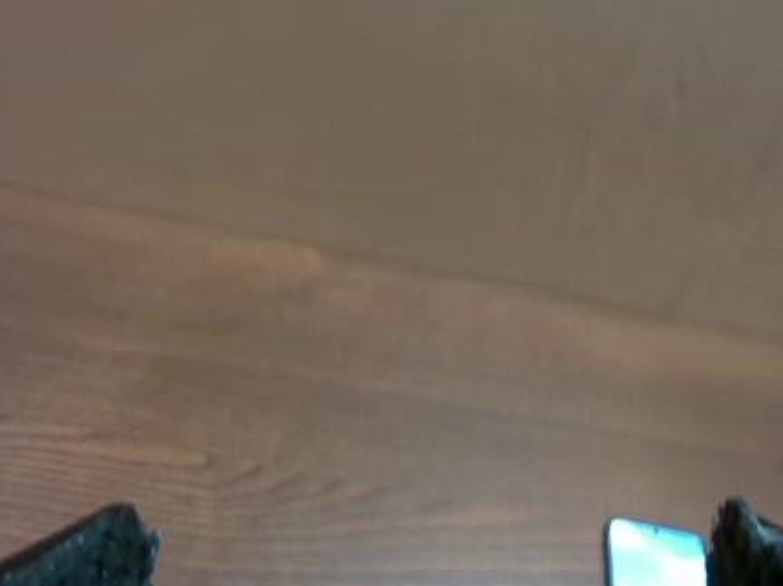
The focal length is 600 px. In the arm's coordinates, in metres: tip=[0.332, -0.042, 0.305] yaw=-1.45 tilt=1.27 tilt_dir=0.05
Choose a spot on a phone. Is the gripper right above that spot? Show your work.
Phone: pixel (657, 575)
Where the gripper would land: below the picture
Offset right in the picture ≈ 0.222 m
Offset up in the picture ≈ 0.135 m
Picture right, in the arm's axes = (cos(yaw), sin(yaw)) = (cos(-1.45), sin(-1.45)) = (0.121, -0.993)
Picture up, in the arm's axes = (-sin(yaw), cos(yaw)) = (0.993, 0.121)
Move = offset right × picture right + offset up × picture up = 0.222 × (0.121, -0.993) + 0.135 × (0.993, 0.121) = (0.161, -0.204) m
Target = tip + move = (0.332, -0.042) + (0.161, -0.204) = (0.493, -0.246) m
Length of the move = √(0.161² + (-0.204)²) = 0.260 m
Lined up (within 0.02 m)? 0.260 ≥ 0.02, so no
